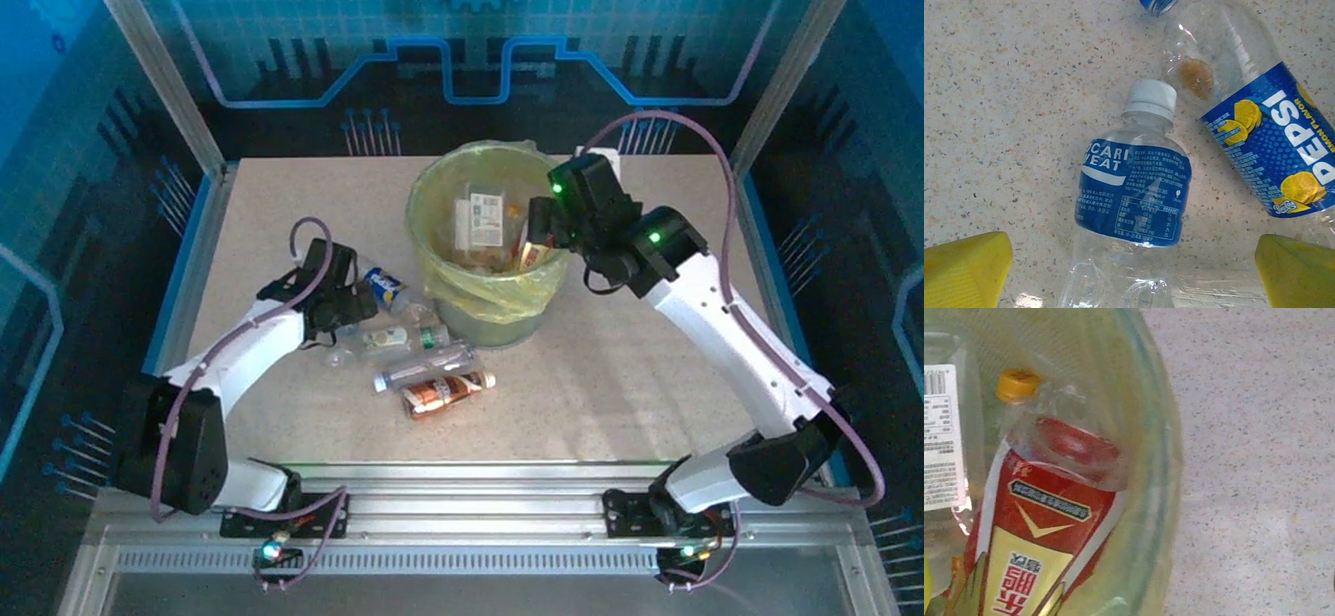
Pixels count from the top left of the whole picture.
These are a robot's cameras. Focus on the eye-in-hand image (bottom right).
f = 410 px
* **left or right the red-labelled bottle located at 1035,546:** left
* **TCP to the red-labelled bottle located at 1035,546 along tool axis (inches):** 2.9
